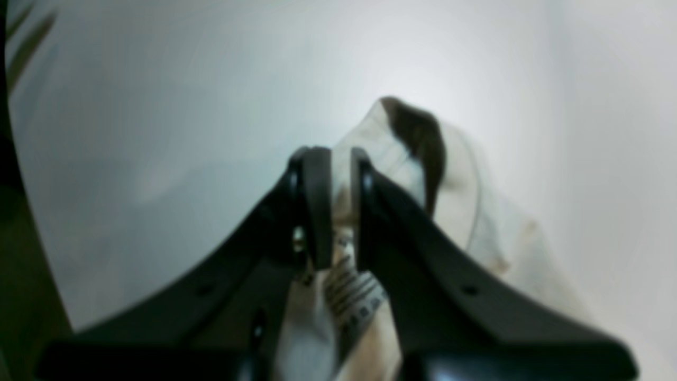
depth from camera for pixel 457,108 182 mm
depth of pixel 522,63 186 mm
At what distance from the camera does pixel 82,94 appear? 191 mm
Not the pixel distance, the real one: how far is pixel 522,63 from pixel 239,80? 184 mm
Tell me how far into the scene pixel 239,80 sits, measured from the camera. 189 mm
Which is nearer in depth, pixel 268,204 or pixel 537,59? Pixel 268,204
